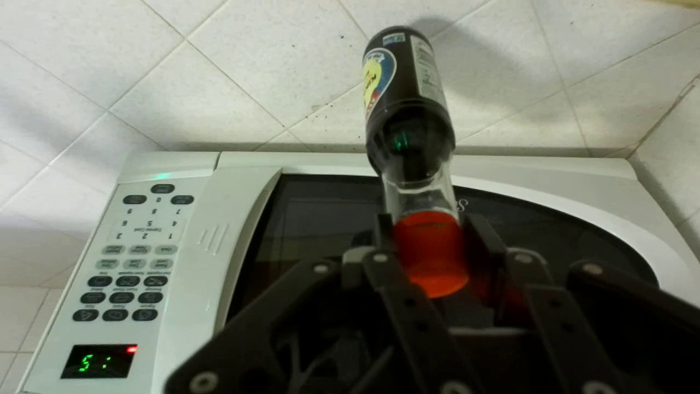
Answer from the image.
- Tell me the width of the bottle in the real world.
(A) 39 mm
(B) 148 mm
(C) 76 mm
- A
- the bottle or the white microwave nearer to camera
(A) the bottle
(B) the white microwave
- A
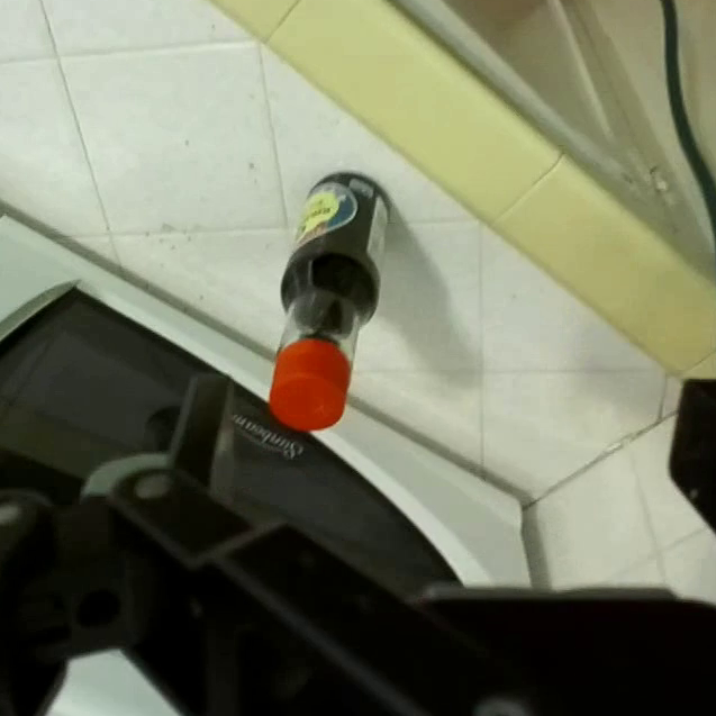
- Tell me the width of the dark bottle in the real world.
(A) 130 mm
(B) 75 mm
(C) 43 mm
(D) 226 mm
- C
